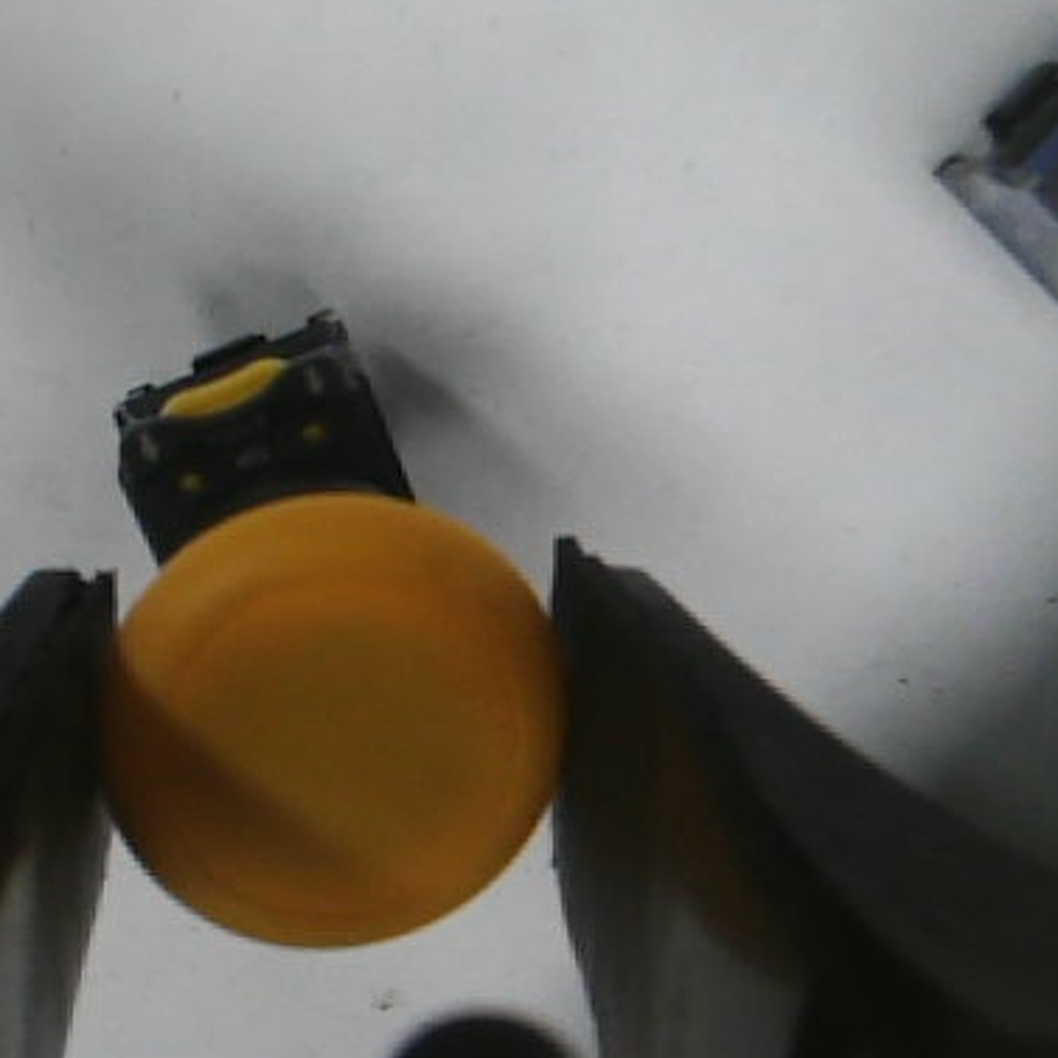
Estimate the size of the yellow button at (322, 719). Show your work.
Physical span: about 3.9 cm
Endpoints: (105, 719), (562, 719)
Span in pixels = 562 - 105 = 457 px
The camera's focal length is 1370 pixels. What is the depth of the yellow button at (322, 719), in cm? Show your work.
Depth = focal length * physical span / span in pixels = 1370 * 3.9 / 457 = 11.7 cm
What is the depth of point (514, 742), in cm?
11.7
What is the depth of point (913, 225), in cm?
19.9
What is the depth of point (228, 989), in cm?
21.5
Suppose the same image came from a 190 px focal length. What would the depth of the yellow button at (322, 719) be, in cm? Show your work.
Depth = focal length * physical span / span in pixels = 190 * 3.9 / 457 = 1.6 cm
